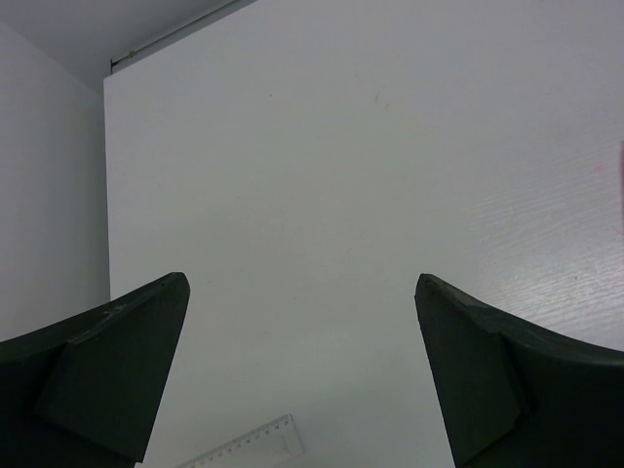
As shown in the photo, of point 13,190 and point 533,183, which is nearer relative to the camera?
point 533,183

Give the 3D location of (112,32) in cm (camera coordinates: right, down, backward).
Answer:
(-29.8, -30.4, -55.5)

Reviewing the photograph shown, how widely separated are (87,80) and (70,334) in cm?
68.2

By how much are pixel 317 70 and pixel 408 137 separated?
13.9cm

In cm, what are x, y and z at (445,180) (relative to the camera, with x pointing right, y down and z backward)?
(11.8, -5.3, -34.4)

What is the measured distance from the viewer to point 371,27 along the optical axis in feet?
1.374

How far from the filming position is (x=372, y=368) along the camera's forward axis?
31.8 centimetres

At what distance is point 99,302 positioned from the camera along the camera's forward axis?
0.530 meters

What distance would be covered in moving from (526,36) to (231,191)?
1.081 ft

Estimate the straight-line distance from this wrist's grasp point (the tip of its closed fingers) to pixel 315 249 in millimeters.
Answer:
217

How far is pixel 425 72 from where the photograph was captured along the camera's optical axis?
0.381m

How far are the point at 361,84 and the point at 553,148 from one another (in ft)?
0.638

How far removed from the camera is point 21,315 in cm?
43.0

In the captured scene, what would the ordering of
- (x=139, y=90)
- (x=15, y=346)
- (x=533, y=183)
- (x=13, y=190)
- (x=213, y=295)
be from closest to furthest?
(x=15, y=346) < (x=533, y=183) < (x=213, y=295) < (x=13, y=190) < (x=139, y=90)

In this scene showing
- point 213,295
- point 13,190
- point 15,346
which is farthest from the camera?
point 13,190

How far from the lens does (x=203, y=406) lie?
1.170 feet

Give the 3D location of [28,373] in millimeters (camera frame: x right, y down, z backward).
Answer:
(-52, 24, -68)

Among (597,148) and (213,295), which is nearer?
(597,148)

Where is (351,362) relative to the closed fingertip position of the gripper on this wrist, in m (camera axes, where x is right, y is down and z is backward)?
(0.037, 0.089, -0.176)

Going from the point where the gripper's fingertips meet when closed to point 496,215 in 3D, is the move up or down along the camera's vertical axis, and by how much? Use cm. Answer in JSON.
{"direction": "up", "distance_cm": 3.6}

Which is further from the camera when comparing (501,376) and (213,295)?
(213,295)

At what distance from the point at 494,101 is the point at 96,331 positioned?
0.371m

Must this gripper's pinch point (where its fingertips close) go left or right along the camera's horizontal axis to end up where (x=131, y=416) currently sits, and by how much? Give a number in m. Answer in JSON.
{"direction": "left", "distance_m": 0.045}

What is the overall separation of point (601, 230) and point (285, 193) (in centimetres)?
27.6

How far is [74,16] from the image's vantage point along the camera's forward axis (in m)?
0.527

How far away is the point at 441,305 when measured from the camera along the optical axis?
0.397ft

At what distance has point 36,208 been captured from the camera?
1.594 feet
